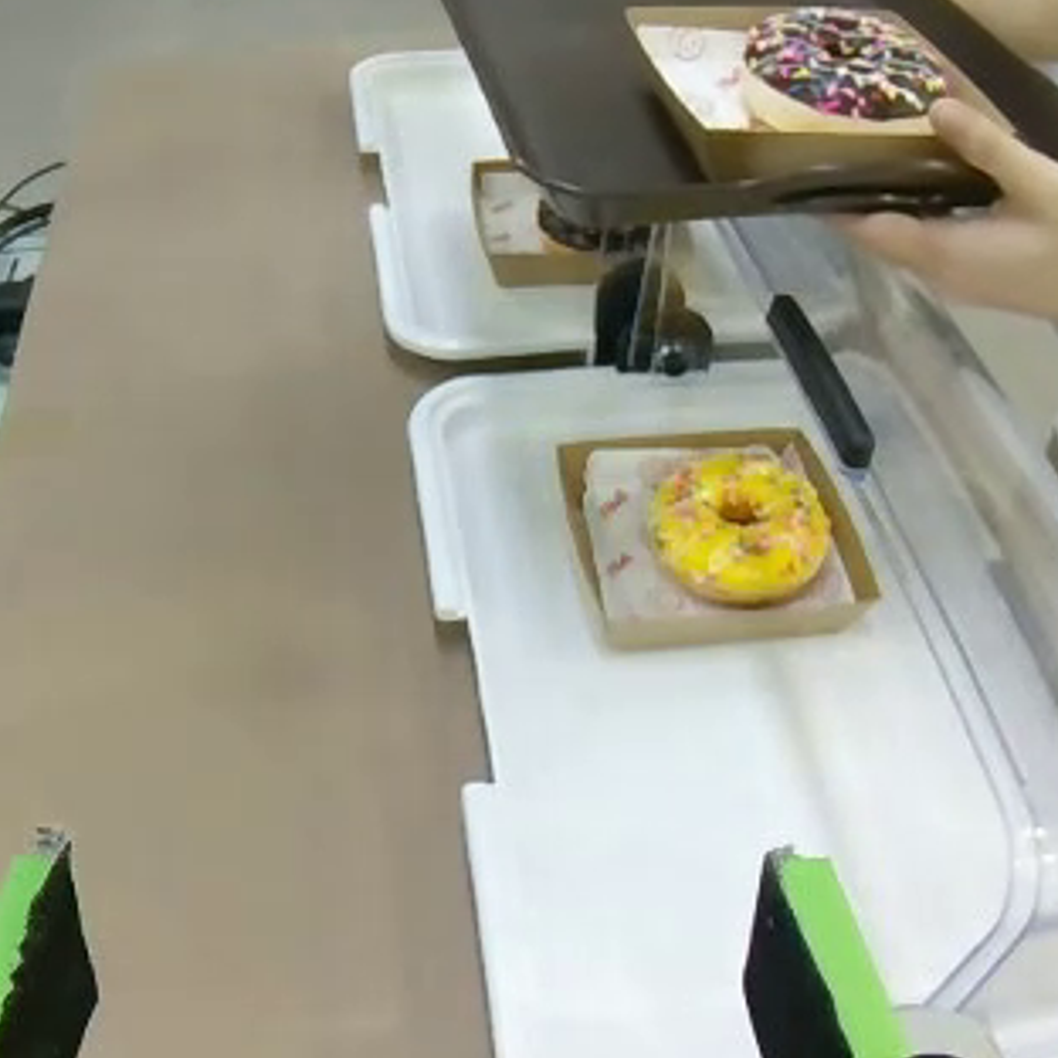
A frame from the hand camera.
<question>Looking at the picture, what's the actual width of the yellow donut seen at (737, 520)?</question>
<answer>About 4 inches</answer>
